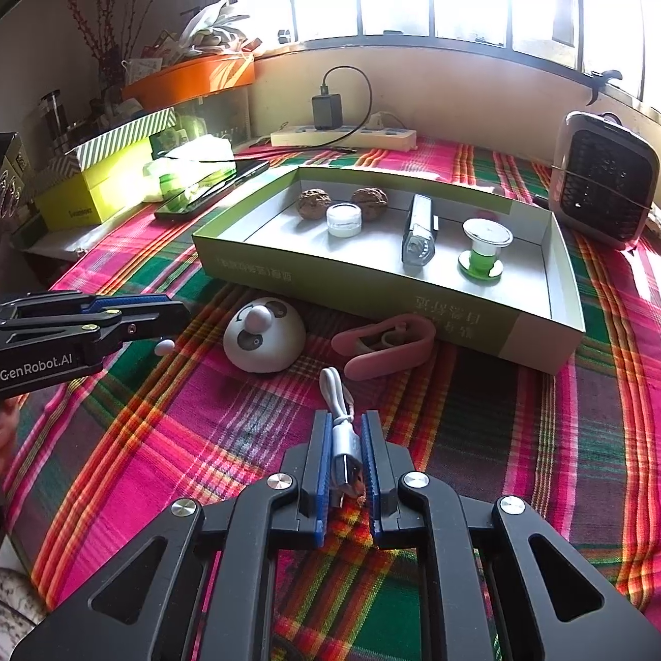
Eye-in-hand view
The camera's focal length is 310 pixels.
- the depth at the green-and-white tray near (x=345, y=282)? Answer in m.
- About 0.161 metres.
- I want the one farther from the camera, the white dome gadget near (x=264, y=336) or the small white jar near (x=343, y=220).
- The small white jar.
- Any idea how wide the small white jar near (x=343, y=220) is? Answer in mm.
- About 28 millimetres.
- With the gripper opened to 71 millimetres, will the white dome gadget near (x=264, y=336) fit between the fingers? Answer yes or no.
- Yes.
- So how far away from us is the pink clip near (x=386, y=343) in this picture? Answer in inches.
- About 6.0 inches.
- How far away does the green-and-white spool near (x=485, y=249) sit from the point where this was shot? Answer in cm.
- About 18.4 centimetres.
